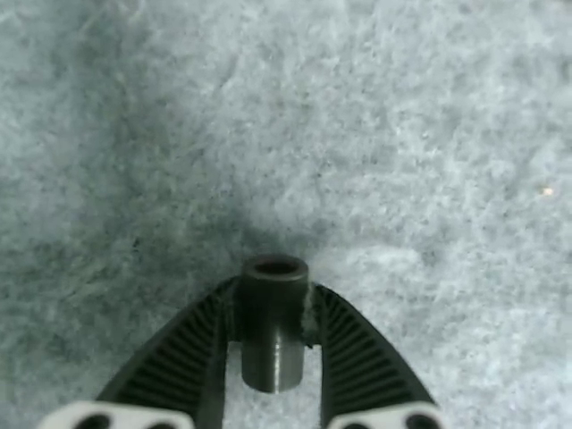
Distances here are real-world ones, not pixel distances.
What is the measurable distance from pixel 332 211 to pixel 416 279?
0.111 feet

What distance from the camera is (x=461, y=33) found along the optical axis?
0.13 meters

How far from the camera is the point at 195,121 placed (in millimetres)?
132

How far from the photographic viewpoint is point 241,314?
0.355 feet

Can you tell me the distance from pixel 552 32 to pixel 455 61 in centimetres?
3.3

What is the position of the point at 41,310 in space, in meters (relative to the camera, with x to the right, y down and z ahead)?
(-0.082, 0.031, 0.130)

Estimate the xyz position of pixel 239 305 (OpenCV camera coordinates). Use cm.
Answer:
(-1.5, 2.4, 10.9)

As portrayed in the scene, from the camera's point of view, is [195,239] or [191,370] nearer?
[191,370]

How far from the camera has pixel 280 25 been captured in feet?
0.44

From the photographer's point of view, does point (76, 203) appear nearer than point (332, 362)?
No

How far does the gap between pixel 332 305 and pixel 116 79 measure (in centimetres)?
10.1

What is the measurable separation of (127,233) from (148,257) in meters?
0.01

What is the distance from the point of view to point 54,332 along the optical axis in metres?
0.13

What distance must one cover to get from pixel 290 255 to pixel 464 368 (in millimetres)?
63

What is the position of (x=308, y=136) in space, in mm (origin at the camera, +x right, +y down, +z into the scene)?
(4, -25, 130)

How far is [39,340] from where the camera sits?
0.13m

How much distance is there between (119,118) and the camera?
0.13m

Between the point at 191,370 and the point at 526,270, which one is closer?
the point at 191,370

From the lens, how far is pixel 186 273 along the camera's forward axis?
0.13 metres

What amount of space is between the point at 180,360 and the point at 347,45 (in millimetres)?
106

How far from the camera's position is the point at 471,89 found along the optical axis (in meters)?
0.13
